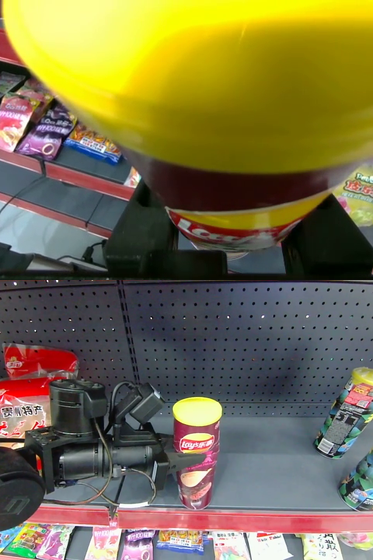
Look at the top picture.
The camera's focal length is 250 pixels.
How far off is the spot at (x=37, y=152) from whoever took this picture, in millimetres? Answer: 702 millimetres
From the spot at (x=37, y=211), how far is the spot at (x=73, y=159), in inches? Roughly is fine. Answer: 21 inches
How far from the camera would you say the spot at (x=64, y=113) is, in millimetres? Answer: 771 millimetres
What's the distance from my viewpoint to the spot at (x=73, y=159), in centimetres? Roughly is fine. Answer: 69 centimetres
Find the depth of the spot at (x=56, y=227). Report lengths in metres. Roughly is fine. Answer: 1.06 metres
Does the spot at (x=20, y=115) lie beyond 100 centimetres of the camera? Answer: no
